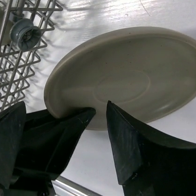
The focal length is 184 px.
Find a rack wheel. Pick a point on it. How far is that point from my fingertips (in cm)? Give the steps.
Where the fingertips would meet: pixel (65, 106), depth ≈ 14.9 cm
Rack wheel: pixel (25, 34), depth ≈ 18.2 cm
Forward = object depth - fingertip depth = 18.2 - 14.9 = 3.3 cm
Right of the fingertips ≈ -4.1 cm
Down from the fingertips ≈ -6.7 cm
Straight-line distance = √(forward² + right² + down²) = √(3.3² + (-4.1)² + (-6.7)²) = 8.5 cm
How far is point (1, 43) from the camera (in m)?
0.190
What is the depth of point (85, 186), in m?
0.330
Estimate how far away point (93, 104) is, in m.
0.201
